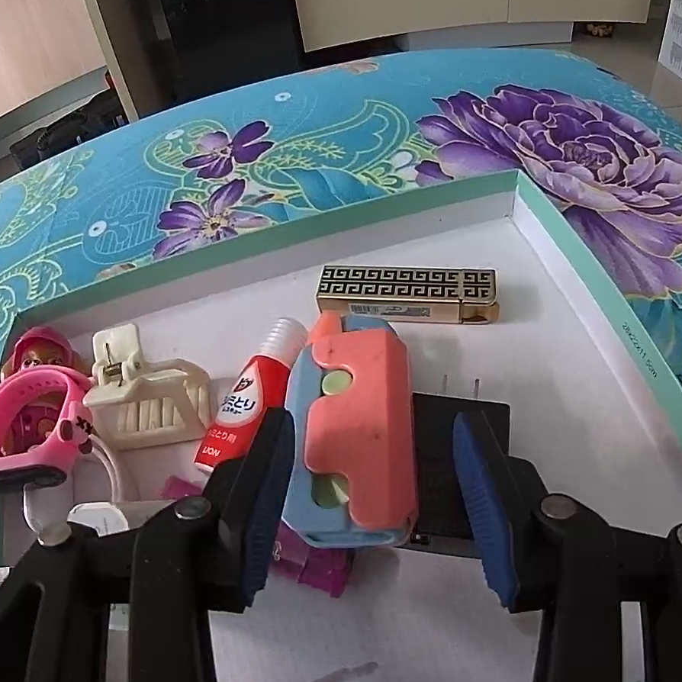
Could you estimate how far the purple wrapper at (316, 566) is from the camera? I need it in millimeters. Relative to the camera, the purple wrapper at (316, 566) sits at a depth of 140 millimeters.
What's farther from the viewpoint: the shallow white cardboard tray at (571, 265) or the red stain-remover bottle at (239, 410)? Of the shallow white cardboard tray at (571, 265) and the red stain-remover bottle at (239, 410), the more distant from the viewpoint is the shallow white cardboard tray.
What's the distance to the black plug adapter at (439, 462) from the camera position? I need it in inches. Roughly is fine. The z-distance from the camera to the black plug adapter at (439, 462) is 6 inches.
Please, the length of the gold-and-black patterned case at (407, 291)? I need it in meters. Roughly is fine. The longest measurement of the gold-and-black patterned case at (407, 291) is around 0.08 meters.
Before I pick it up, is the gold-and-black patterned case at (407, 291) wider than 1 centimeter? Yes
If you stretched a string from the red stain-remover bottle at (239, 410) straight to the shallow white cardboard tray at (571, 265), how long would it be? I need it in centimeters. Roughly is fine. The actual distance between the red stain-remover bottle at (239, 410) and the shallow white cardboard tray at (571, 265) is close to 16 centimeters.
